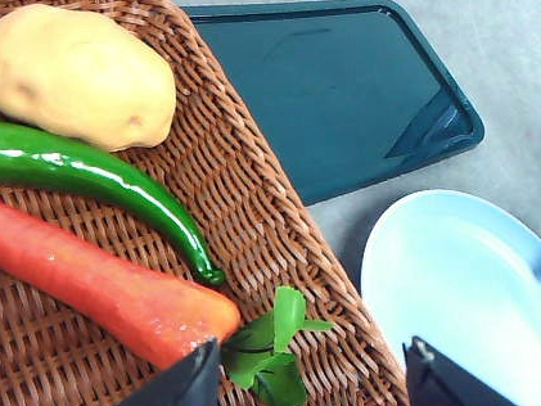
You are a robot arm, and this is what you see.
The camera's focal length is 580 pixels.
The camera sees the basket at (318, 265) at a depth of 0.278 m.
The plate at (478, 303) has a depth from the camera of 0.390 m.
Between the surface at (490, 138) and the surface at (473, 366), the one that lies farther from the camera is the surface at (490, 138).
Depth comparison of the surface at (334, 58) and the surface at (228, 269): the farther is the surface at (334, 58).
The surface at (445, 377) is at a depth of 0.093 m.
